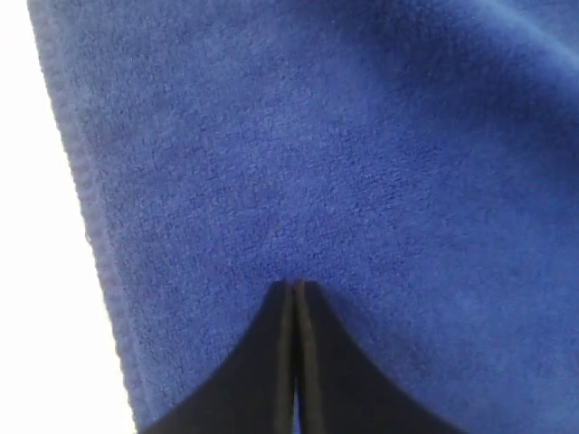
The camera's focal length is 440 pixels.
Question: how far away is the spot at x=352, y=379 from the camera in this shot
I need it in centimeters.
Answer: 7.3 centimeters

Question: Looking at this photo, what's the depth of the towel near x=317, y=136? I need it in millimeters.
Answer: 120 millimeters

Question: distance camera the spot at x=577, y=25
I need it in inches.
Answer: 4.6 inches

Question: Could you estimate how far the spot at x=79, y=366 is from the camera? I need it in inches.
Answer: 4.8 inches

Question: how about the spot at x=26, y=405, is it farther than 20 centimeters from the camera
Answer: No

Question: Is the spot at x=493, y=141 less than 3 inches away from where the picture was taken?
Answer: No

